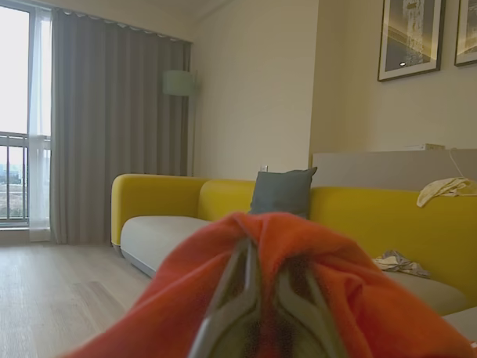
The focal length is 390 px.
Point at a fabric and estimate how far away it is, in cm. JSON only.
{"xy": [119, 124], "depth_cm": 350.4}
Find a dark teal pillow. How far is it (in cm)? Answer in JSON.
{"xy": [283, 187], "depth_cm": 208.7}
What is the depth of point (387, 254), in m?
1.54
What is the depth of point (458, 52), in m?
2.00
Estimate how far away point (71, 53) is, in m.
3.20
